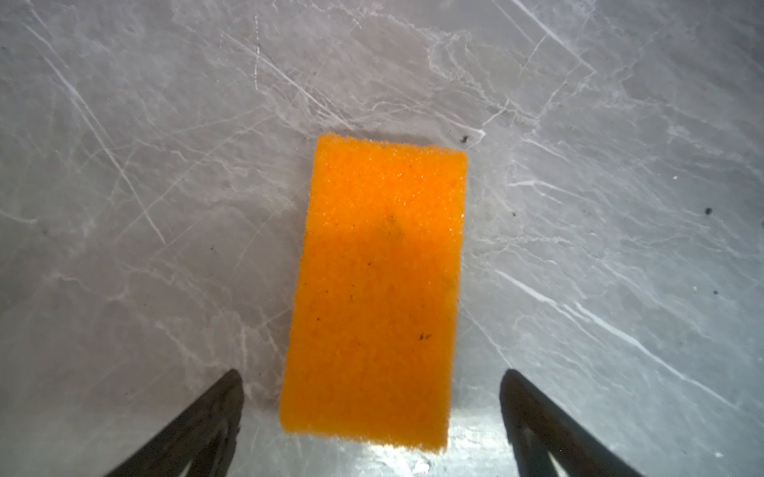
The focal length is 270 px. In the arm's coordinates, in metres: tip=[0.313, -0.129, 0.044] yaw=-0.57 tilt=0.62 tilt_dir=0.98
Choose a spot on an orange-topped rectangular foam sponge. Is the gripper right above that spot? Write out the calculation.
Orange-topped rectangular foam sponge: pixel (370, 356)
Going straight down, the gripper lands at: (369, 373)
Offset right in the image ≈ 0.001 m
Offset up in the image ≈ 0.006 m
Image right, in the arm's axes = (cos(yaw), sin(yaw)) = (cos(-0.57), sin(-0.57)) = (0.842, -0.540)
Image up, in the arm's axes = (-sin(yaw), cos(yaw)) = (0.540, 0.842)
Move = offset right × image right + offset up × image up = 0.001 × (0.842, -0.540) + 0.006 × (0.540, 0.842) = (0.004, 0.005) m
Target = tip + move = (0.313, -0.129) + (0.004, 0.005) = (0.317, -0.124) m
Distance to move = √(0.004² + 0.005²) = 0.006 m
Lined up (within 0.02 m)? 0.006 < 0.02, so yes
